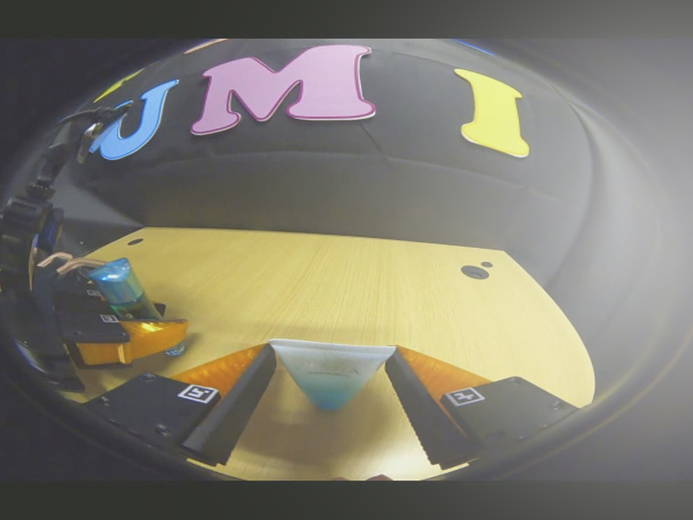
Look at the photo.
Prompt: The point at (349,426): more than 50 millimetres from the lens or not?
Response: yep

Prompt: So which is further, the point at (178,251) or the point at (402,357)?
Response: the point at (178,251)

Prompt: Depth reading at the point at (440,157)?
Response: 352 millimetres

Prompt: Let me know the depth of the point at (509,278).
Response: 341 millimetres

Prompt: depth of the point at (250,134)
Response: 343 millimetres

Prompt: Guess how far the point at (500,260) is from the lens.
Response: 425 millimetres

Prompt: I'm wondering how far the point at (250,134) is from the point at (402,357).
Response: 491 millimetres

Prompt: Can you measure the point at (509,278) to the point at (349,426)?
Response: 412 millimetres

